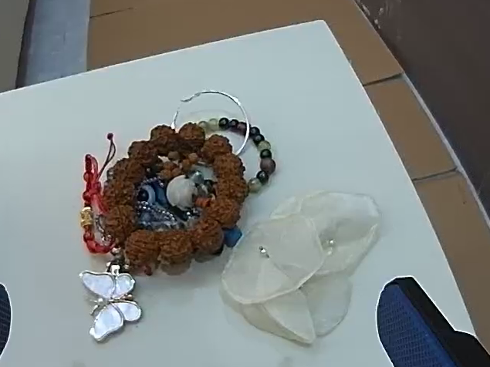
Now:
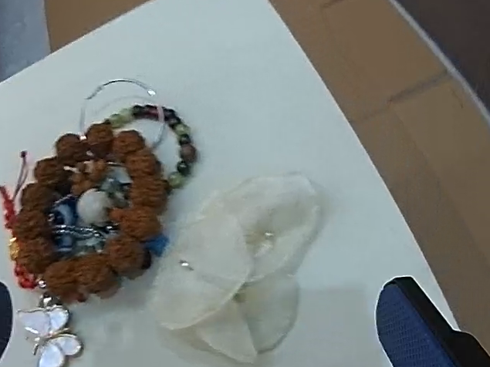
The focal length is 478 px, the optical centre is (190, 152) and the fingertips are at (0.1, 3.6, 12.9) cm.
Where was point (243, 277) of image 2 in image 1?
[315, 269]
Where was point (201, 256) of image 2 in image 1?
[278, 247]
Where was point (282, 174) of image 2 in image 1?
[352, 194]
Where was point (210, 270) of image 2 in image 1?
[284, 259]
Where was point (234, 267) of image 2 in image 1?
[309, 259]
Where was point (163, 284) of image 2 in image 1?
[236, 267]
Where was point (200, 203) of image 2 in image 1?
[276, 206]
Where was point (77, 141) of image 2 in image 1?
[172, 133]
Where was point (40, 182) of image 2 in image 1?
[135, 159]
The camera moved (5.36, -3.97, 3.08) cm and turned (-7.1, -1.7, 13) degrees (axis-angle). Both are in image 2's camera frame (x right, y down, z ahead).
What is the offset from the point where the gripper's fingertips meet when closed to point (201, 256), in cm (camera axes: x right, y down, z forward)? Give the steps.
In image 1: (278, 247)
Lens distortion: small
Without the rotation = (278, 247) rotated by (7.1, 1.7, -13) degrees = (304, 164)
Shift in x = 304 - 201 = 103 px
Pixels from centre = 304 - 190 = 114 px
Depth = (focal length * move right - pixels from centre * move ahead) / shift = (478 * 5.36 - 114 * 3.08) / 103 = (2562.08 - 351.12) / 103 = 2210.96 / 103 = 21.5 cm
Right of the camera = (x - centre x) * depth / focal length = (201 - 190) * 21.5 / 478 = 0.5 cm
Down from the camera = (y - centre y) * depth / focal length = (256 - 152) * 21.5 / 478 = 4.7 cm
Offset = (right, down, depth) - fingertips = (0.5, 4.7, 21.5) - (0.1, 3.6, 12.9) = (0.4, 1.1, 8.6) cm
Between the fingers? no
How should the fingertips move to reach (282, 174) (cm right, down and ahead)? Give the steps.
In image 1: (352, 194)
Lens distortion: too large to triangulate
Depth ~ 21.7 cm
Right of the camera = (x - centre x) * depth / focal length = (282 - 190) * 21.7 / 478 = 4.2 cm
Down from the camera = (y - centre y) * depth / focal length = (174 - 152) * 21.7 / 478 = 1.0 cm
Offset = (right, down, depth) - fingertips = (4.2, 1.0, 21.7) - (0.1, 3.6, 12.9) = (4.1, -2.6, 8.8) cm
Between the fingers? no
